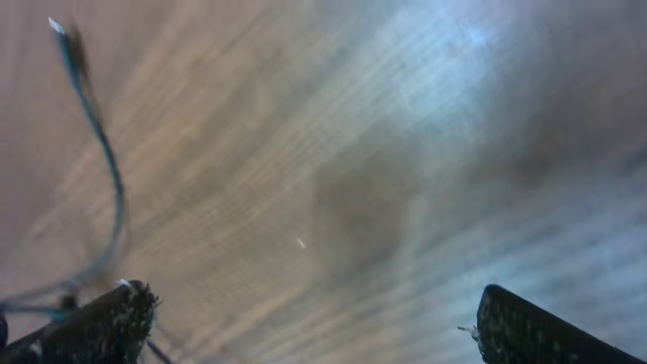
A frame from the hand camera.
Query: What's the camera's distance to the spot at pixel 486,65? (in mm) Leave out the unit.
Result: 120
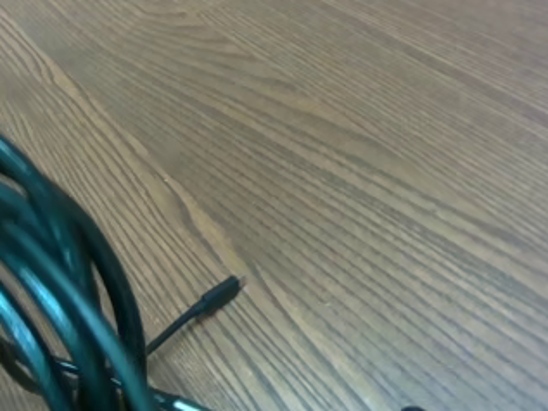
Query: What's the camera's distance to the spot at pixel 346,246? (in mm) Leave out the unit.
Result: 328
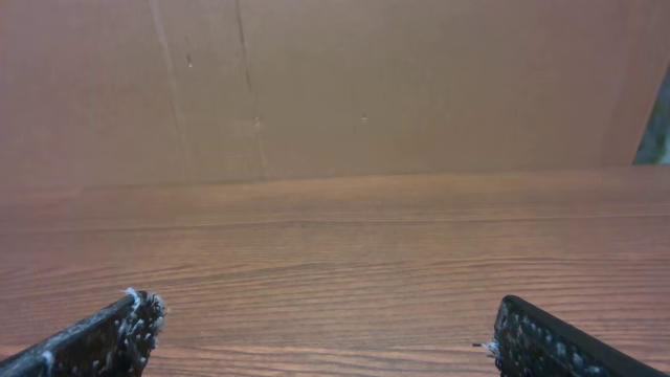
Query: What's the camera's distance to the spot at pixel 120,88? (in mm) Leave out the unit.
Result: 601
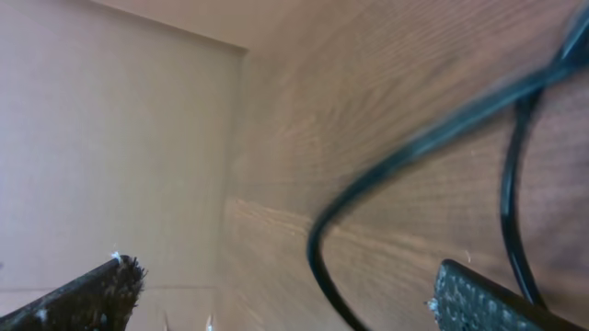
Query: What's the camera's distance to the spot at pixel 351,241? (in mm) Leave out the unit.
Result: 255
